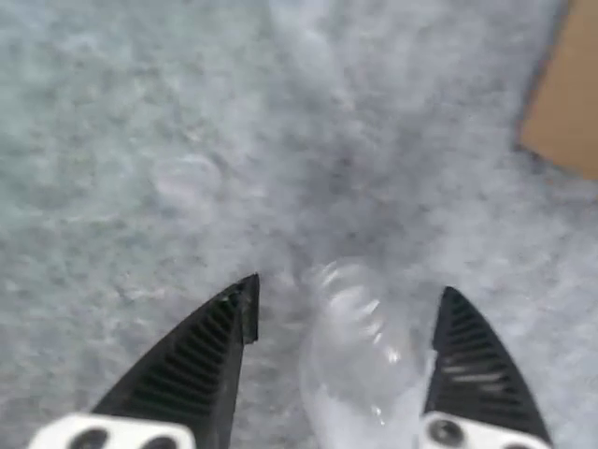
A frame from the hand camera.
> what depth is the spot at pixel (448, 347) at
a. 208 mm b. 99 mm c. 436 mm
b
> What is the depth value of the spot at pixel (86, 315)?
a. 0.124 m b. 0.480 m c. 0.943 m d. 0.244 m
a
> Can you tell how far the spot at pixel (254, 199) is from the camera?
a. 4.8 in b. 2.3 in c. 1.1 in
a
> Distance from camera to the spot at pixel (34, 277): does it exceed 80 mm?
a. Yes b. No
a
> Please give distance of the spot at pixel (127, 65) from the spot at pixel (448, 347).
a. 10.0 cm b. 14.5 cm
a
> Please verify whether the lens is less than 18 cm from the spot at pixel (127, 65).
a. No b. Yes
b
